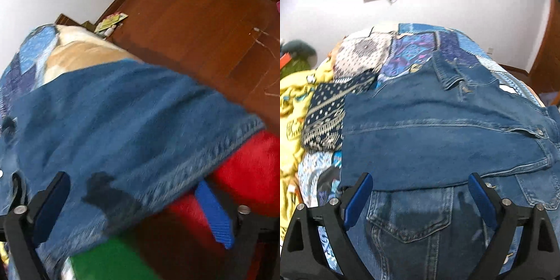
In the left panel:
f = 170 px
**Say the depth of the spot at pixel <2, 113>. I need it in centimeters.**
46.2cm

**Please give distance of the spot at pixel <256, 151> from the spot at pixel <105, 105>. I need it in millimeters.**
113mm

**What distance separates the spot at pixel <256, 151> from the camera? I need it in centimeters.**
8.9cm

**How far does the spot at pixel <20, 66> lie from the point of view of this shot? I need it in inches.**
19.7in

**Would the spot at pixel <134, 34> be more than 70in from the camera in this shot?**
no

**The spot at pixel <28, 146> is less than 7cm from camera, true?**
no

